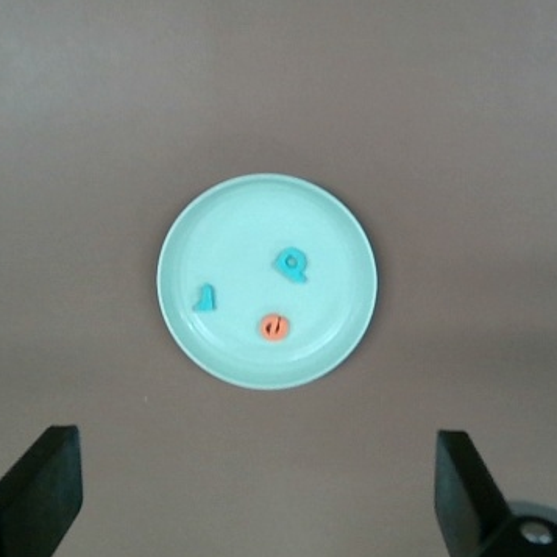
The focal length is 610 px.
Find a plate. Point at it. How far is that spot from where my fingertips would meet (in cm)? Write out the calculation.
Where the fingertips would meet: pixel (263, 443), depth ≈ 16.4 cm
Plate: pixel (266, 264), depth ≈ 56.2 cm
Ahead = object depth − fingertip depth = 56.2 − 16.4 = 39.8 cm
Right of the fingertips ≈ -2.4 cm
Down from the fingertips ≈ -2.2 cm
Distance = √(ahead² + right² + down²) = √(39.8² + (-2.4)² + (-2.2)²) = 39.9 cm
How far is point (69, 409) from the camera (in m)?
0.595
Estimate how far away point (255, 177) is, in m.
0.529
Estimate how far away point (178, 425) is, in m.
0.594
